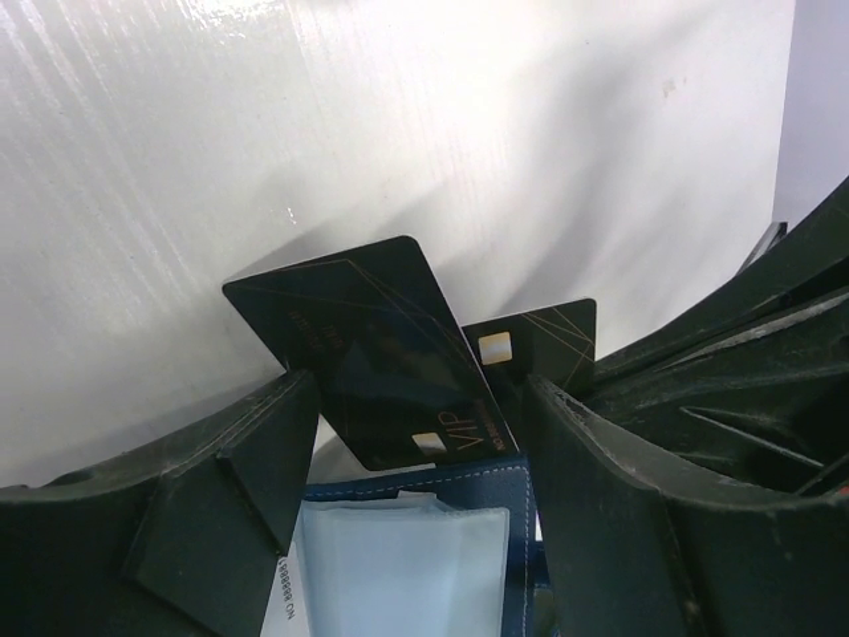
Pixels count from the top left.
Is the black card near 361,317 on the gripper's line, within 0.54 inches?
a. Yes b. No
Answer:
b.
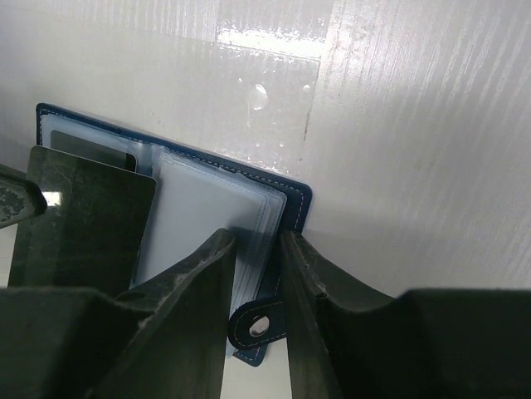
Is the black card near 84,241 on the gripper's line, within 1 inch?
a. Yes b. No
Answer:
b.
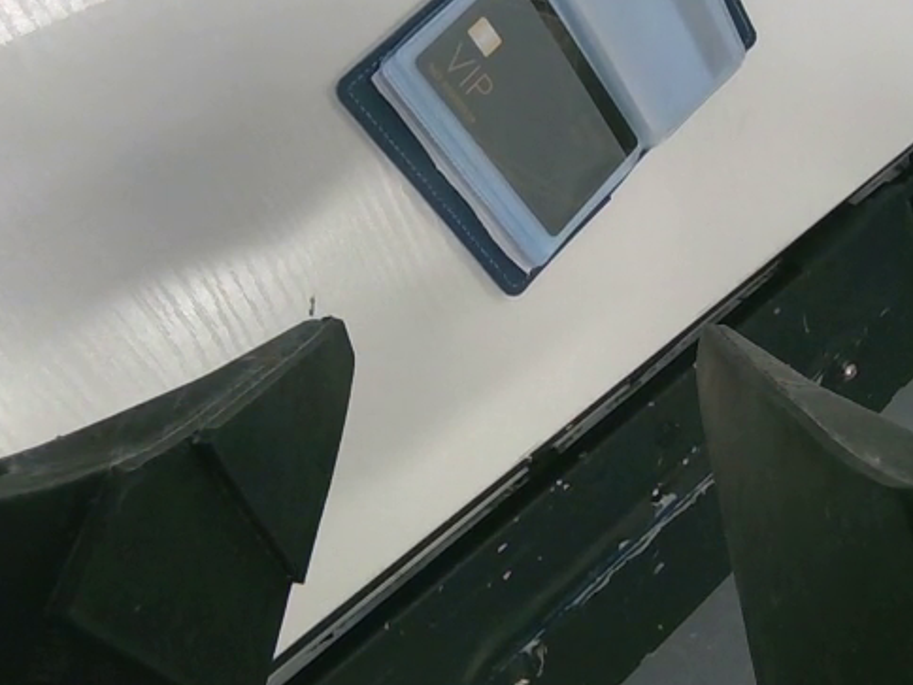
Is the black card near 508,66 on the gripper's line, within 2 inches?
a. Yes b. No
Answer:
a.
